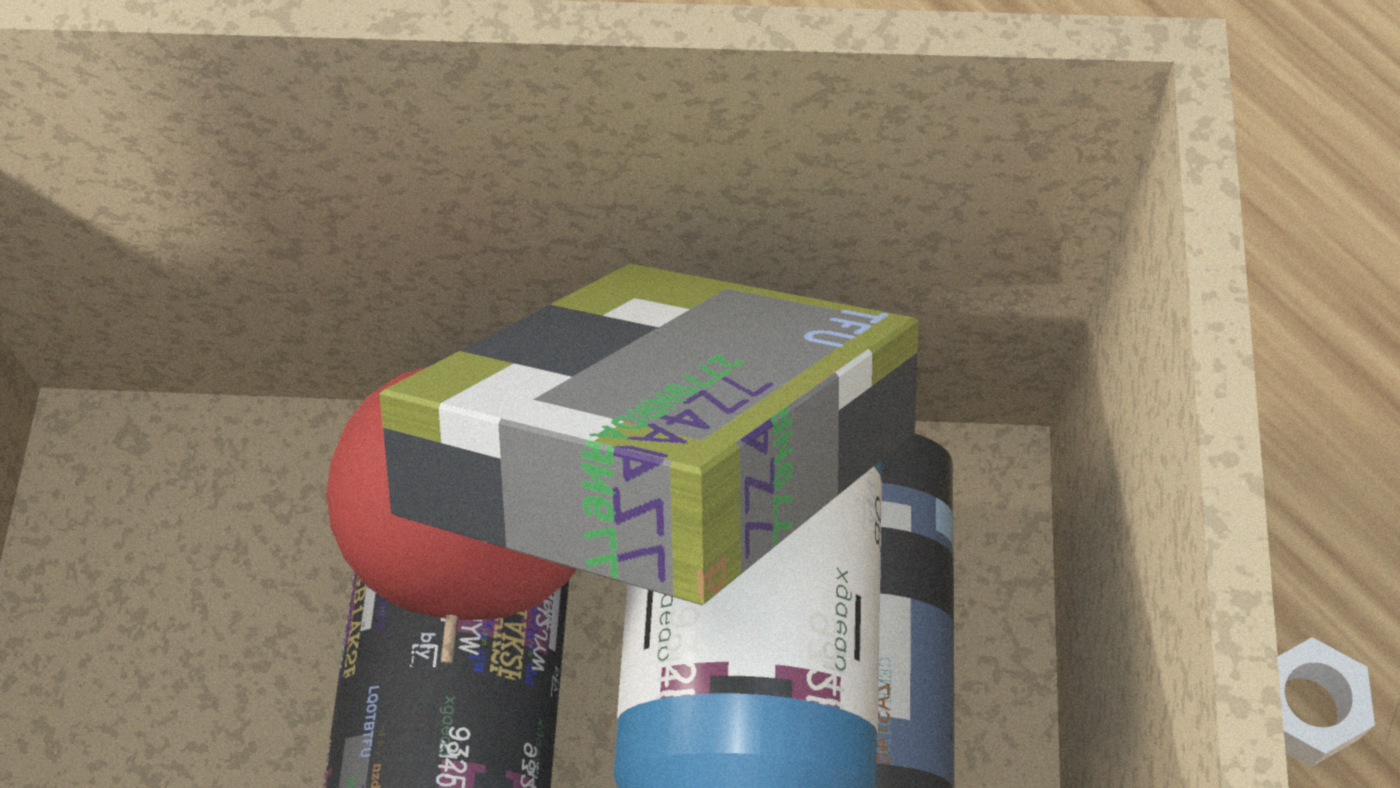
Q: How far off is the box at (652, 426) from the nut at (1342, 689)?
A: ~22.9 centimeters
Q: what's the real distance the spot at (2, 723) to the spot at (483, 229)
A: ~18.5 centimeters
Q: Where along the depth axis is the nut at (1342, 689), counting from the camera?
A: ~46.8 centimeters
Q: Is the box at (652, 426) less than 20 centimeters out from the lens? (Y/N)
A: N
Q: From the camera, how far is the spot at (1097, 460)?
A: ~42.7 centimeters
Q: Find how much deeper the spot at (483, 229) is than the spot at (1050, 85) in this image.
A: ~6.2 centimeters
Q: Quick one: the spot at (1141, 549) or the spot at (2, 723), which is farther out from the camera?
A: the spot at (2, 723)
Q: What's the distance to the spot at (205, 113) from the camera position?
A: ~39.1 centimeters
